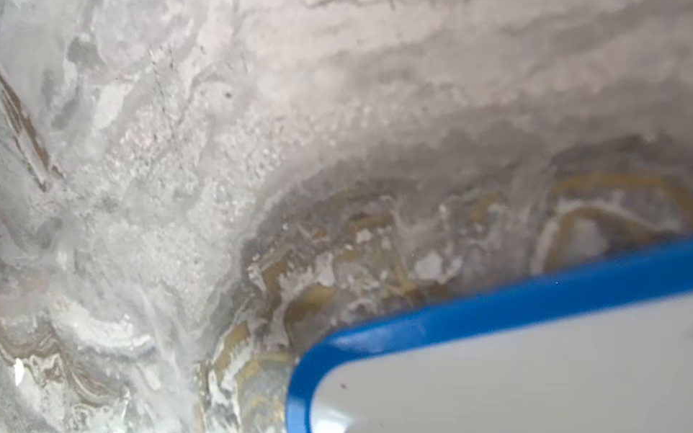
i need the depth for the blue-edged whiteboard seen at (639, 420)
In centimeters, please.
8.2 cm
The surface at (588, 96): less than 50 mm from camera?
nope
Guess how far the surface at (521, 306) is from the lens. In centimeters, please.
8.4 cm
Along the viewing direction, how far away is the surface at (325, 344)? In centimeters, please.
10.1 cm
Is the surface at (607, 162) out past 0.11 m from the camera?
nope
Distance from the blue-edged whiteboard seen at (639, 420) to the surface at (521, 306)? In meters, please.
0.020 m
